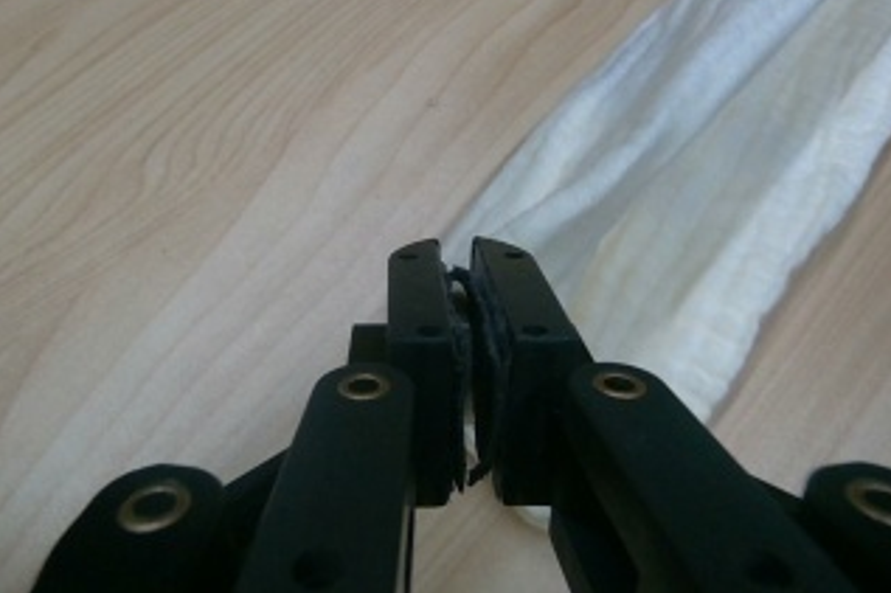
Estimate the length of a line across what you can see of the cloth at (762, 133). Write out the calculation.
Actual size ≈ 8.8 cm
Edge pixels: (629, 43), (856, 198)
Size in the image = sqrt((856 - 629)^2 + (198 - 43)^2) = 275 px
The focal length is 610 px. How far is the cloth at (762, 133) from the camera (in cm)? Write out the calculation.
Depth = focal length * actual size / size in the image = 610 * 8.8 / 275 = 19.5 cm
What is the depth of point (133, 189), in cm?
18.7
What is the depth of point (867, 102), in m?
0.20
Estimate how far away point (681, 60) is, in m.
0.21
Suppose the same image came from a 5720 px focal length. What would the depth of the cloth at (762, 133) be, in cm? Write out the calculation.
Depth = focal length * actual size / size in the image = 5720 * 8.8 / 275 = 183.0 cm
